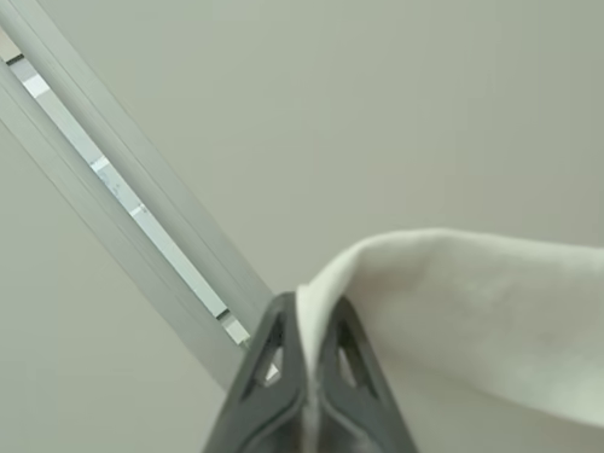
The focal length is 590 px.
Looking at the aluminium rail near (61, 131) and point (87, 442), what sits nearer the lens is point (87, 442).
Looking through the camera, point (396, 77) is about 57.7 centimeters away.
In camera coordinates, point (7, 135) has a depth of 47.9 centimeters.
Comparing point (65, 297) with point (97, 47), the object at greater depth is point (97, 47).
